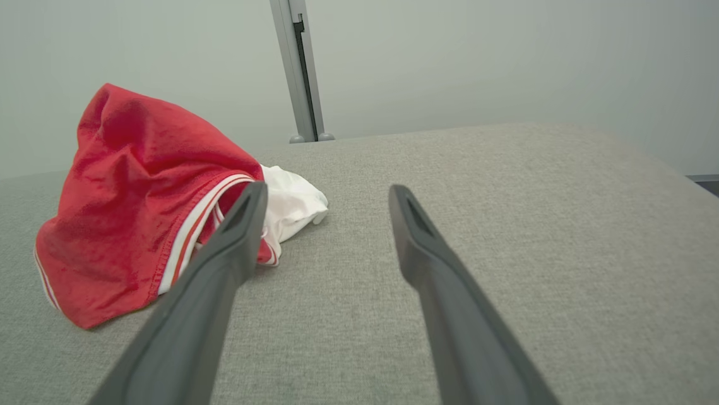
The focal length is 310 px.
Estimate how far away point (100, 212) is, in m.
0.202
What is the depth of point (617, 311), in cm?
18.0
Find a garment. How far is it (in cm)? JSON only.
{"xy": [160, 174], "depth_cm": 21.3}
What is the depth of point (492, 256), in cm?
22.4
